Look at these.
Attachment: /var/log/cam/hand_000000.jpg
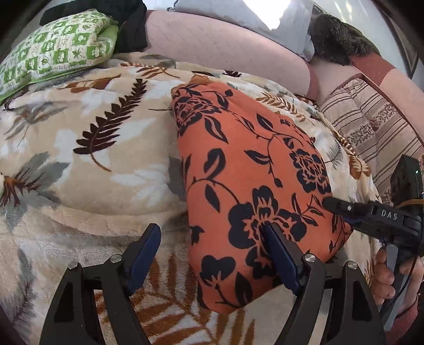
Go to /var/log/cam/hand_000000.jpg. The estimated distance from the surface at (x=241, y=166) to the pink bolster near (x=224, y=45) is 46.1 centimetres.
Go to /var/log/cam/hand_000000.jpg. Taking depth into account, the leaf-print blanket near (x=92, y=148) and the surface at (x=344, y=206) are 31.8 centimetres apart.
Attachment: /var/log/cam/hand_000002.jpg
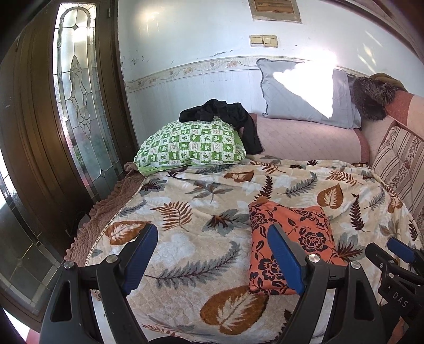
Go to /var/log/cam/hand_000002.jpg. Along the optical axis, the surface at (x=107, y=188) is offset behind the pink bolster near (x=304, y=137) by 27.4 centimetres.
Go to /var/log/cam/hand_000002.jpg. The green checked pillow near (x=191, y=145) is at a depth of 68.5 centimetres.
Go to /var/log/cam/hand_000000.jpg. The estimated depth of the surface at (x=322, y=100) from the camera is 52.5 centimetres.
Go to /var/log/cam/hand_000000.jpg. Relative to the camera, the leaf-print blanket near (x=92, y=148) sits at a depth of 16.2 centimetres.
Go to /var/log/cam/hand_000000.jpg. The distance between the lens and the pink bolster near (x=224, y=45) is 35.8 centimetres.
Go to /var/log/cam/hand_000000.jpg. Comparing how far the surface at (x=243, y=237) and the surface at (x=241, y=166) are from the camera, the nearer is the surface at (x=243, y=237).
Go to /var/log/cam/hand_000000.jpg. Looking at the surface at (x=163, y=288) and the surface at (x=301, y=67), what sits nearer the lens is the surface at (x=163, y=288).
